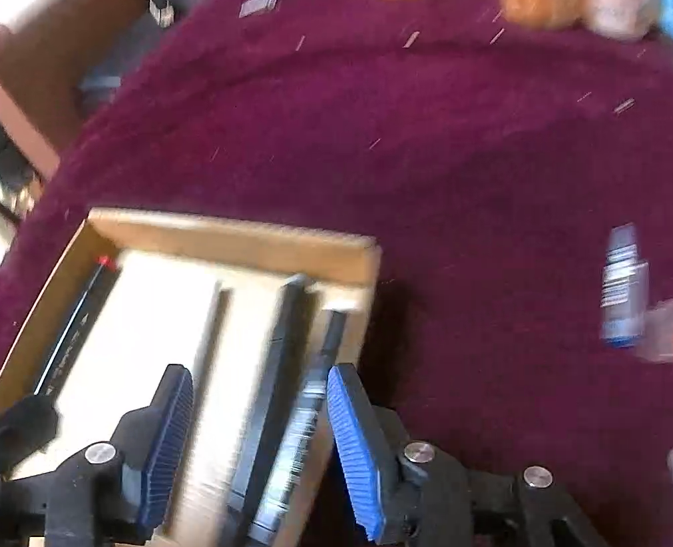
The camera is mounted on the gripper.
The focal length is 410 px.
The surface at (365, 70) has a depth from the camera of 307 millimeters.
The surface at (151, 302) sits 233 millimeters from the camera.
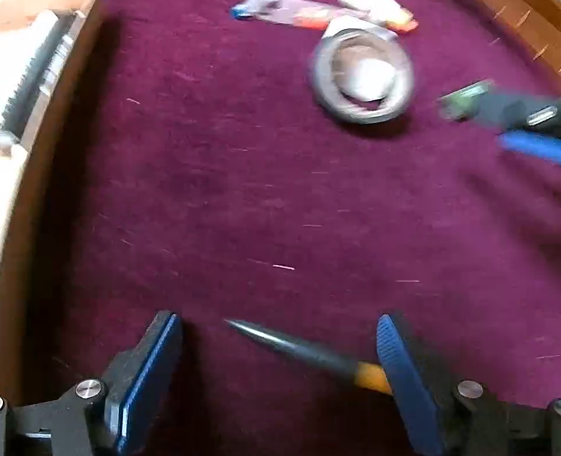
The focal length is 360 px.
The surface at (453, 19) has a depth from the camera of 341 millimeters.
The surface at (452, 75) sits 257 millimeters from the camera.
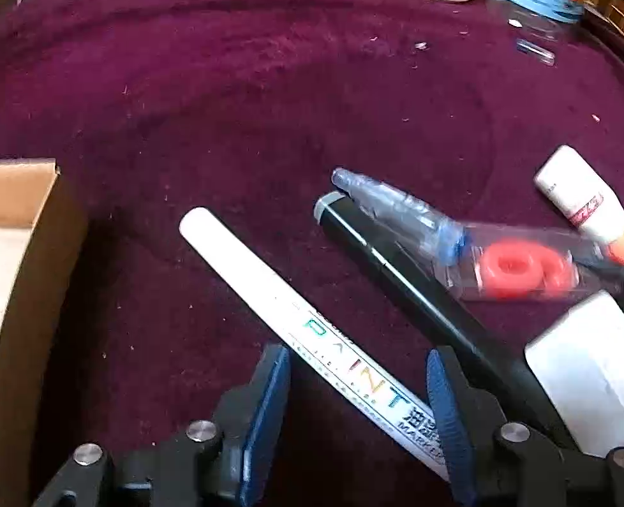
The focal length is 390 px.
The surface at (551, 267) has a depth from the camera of 137 millimeters.
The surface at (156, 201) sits 161 millimeters from the camera.
